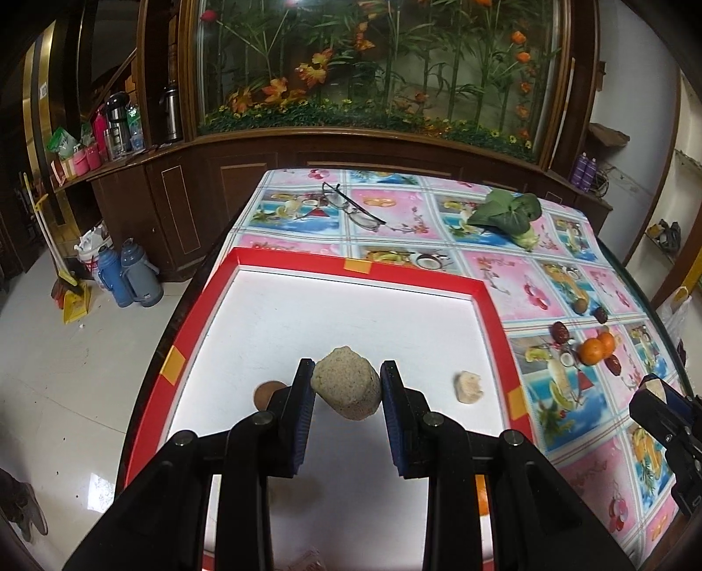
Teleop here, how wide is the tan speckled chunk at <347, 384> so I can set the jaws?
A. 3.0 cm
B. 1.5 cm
A
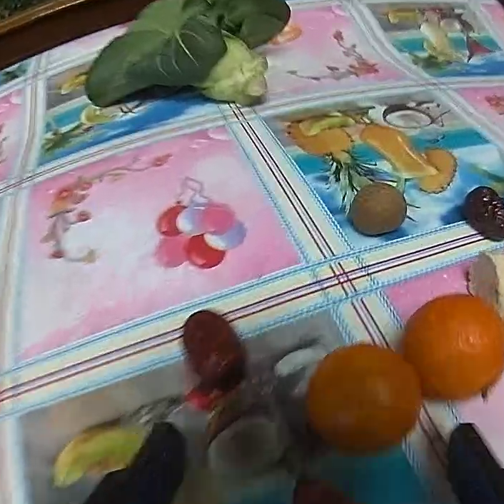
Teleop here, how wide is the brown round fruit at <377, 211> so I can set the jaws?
2.1 cm.
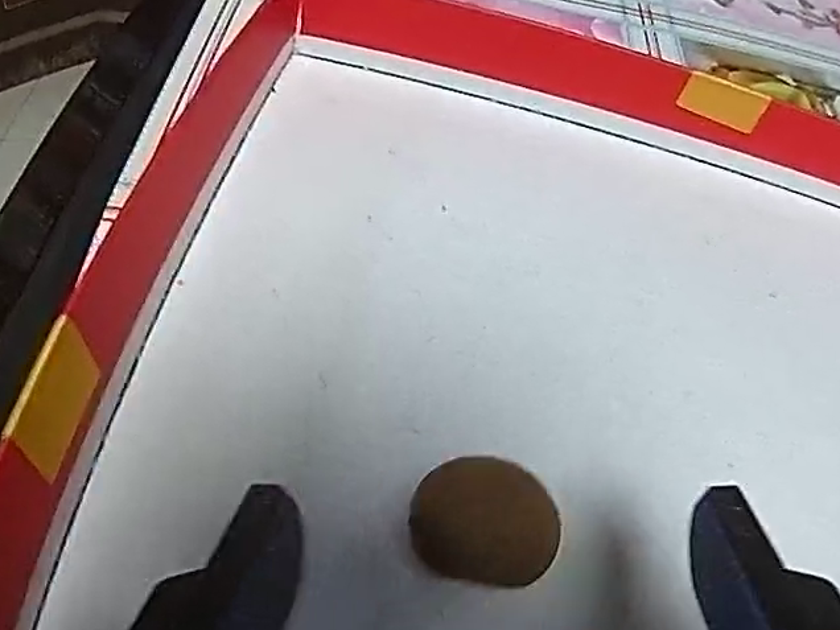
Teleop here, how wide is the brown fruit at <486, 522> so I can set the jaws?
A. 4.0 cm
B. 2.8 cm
B
